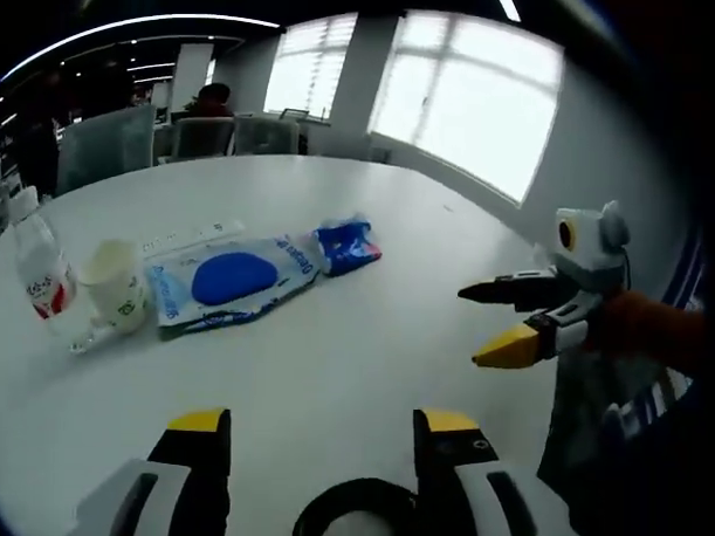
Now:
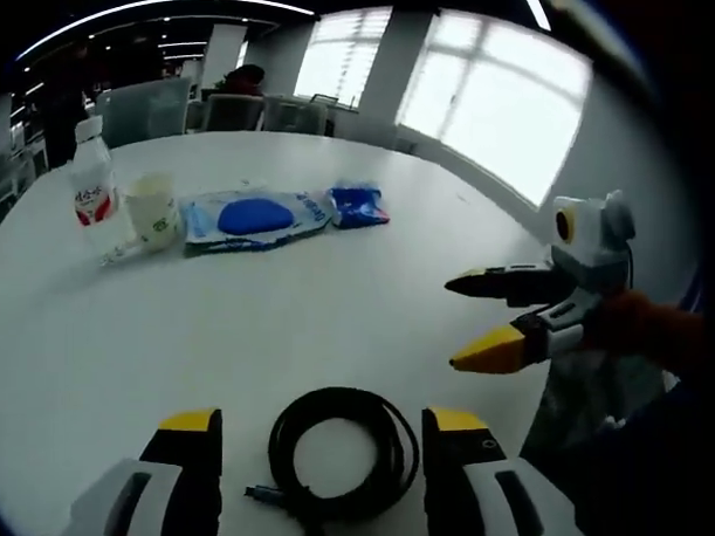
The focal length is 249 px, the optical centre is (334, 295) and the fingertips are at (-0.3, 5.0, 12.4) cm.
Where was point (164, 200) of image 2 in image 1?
[125, 281]
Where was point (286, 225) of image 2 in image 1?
[270, 284]
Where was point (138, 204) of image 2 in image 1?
[97, 287]
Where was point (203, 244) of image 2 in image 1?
[177, 325]
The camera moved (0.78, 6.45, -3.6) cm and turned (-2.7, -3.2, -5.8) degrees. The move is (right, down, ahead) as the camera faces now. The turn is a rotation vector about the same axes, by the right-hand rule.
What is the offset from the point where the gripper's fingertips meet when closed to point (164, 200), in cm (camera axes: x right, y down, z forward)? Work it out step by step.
Same point in image 1: (125, 281)
Lens distortion: too large to triangulate
Depth: about 21.3 cm
Right of the camera: about -18.7 cm
Down from the camera: about -10.5 cm
Offset = (right, down, depth) - fingertips = (-18.7, -10.5, 21.3) - (-0.3, 5.0, 12.4) = (-18.4, -15.5, 8.9) cm
Between the fingers? no
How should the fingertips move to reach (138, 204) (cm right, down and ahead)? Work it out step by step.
Same point in image 1: (97, 287)
Lens distortion: too large to triangulate
Depth: about 19.4 cm
Right of the camera: about -21.2 cm
Down from the camera: about -9.9 cm
Offset = (right, down, depth) - fingertips = (-21.2, -9.9, 19.4) - (-0.3, 5.0, 12.4) = (-20.9, -14.9, 7.0) cm
Between the fingers? no
